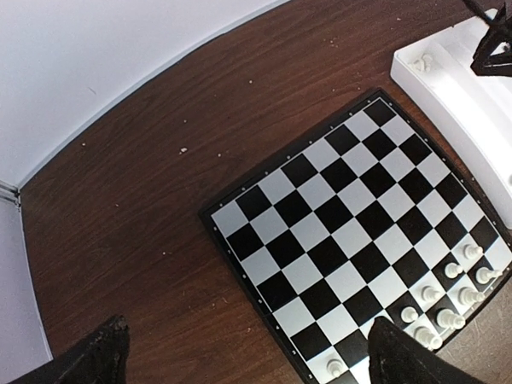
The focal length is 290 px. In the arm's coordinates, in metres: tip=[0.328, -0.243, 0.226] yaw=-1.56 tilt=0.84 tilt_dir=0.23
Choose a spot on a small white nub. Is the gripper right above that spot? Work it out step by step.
Small white nub: pixel (408, 315)
Where the gripper would land: (296, 311)
Error right in the image ~ 0.115 m
Error up in the image ~ -0.013 m
Image right, in the arm's axes = (cos(yaw), sin(yaw)) = (cos(-1.56), sin(-1.56)) = (0.011, -1.000)
Image up, in the arm's axes = (-sin(yaw), cos(yaw)) = (1.000, 0.011)
Move = error right * image right + error up * image up = 0.115 * (0.011, -1.000) + (-0.013) * (1.000, 0.011) = (-0.012, -0.115) m
Goal = tip + move = (0.328, -0.243) + (-0.012, -0.115) = (0.316, -0.358) m
Length of the move = sqrt((-0.012)**2 + (-0.115)**2) = 0.116 m
Lined up (within 0.02 m)? 0.116 >= 0.02, so no
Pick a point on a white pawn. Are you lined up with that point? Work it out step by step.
White pawn: pixel (446, 319)
Where the gripper would land: (296, 311)
Error right in the image ~ 0.156 m
Error up in the image ~ -0.024 m
Image right, in the arm's axes = (cos(yaw), sin(yaw)) = (cos(-1.56), sin(-1.56)) = (0.011, -1.000)
Image up, in the arm's axes = (-sin(yaw), cos(yaw)) = (1.000, 0.011)
Move = error right * image right + error up * image up = 0.156 * (0.011, -1.000) + (-0.024) * (1.000, 0.011) = (-0.022, -0.156) m
Goal = tip + move = (0.328, -0.243) + (-0.022, -0.156) = (0.306, -0.399) m
Length of the move = sqrt((-0.022)**2 + (-0.156)**2) = 0.158 m
Lined up (within 0.02 m)? 0.158 >= 0.02, so no
